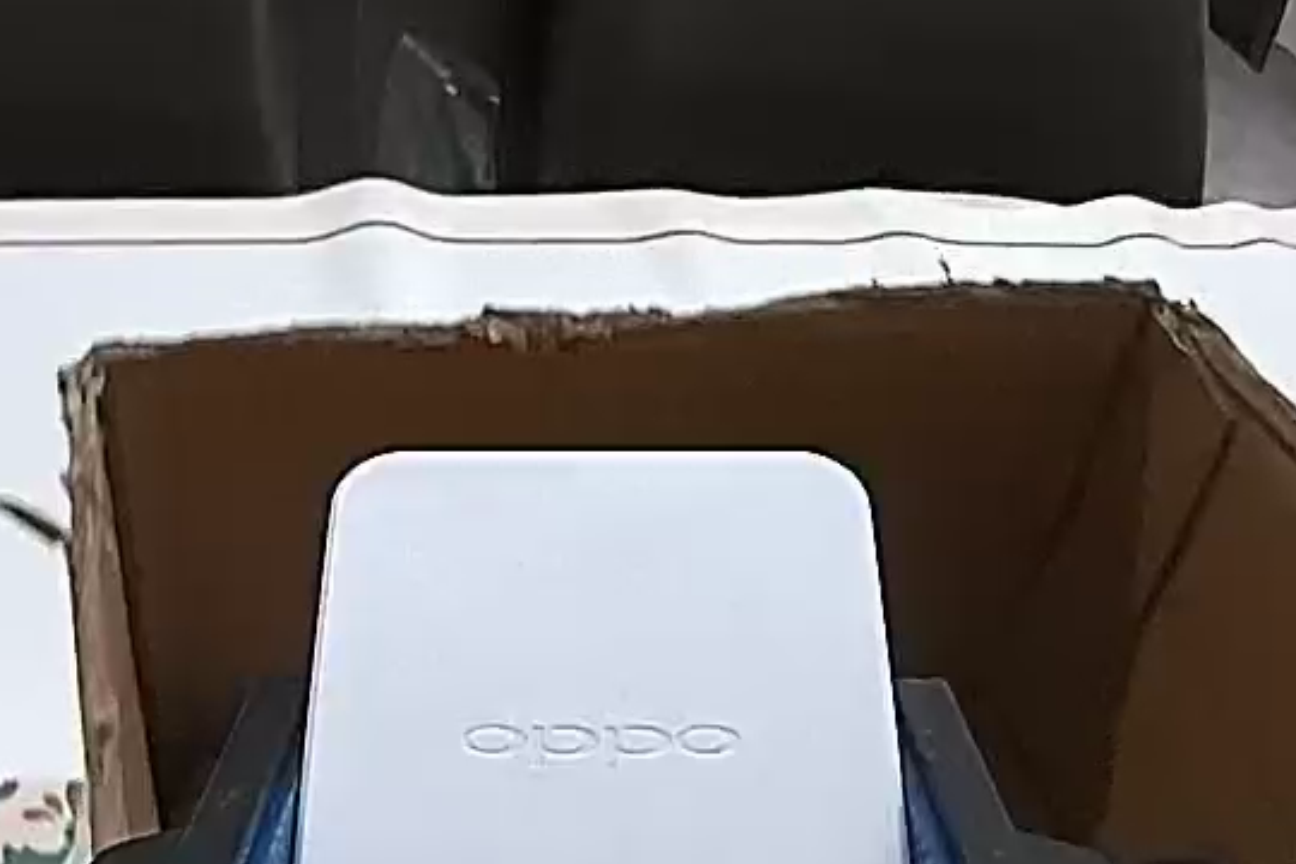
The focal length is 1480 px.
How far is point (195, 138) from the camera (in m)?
0.627
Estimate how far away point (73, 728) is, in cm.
36.2
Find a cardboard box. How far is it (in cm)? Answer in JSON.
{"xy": [1167, 603], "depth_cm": 31.7}
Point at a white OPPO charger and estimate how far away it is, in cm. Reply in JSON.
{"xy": [608, 776], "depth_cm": 10.2}
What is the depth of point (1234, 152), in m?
2.559
